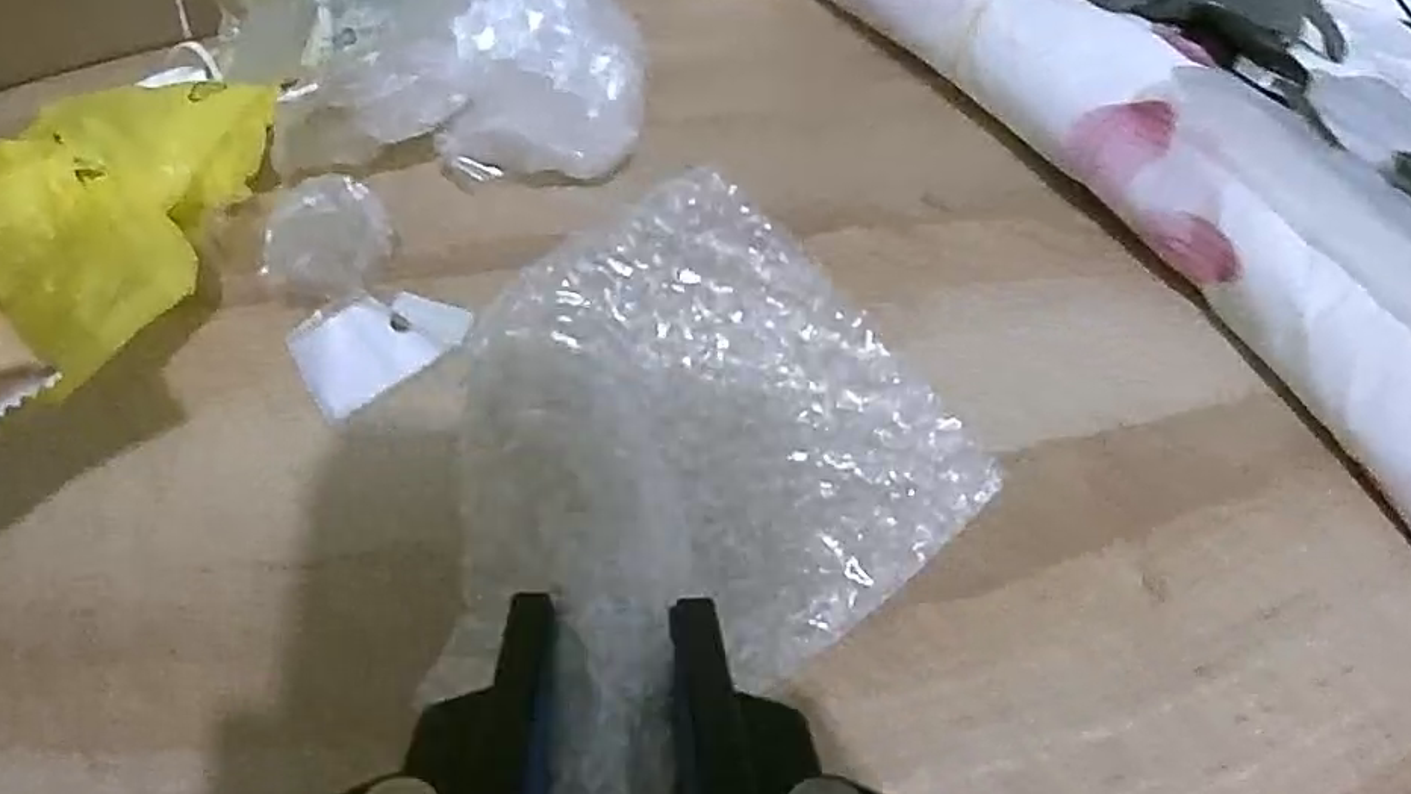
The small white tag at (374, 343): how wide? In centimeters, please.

Something like 2.4 centimeters.

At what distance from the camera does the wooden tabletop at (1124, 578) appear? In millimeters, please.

183 millimeters.

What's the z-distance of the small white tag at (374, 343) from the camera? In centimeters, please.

The depth is 23.1 centimeters.

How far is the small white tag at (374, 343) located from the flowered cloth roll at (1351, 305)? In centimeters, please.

My estimate is 26.9 centimeters.

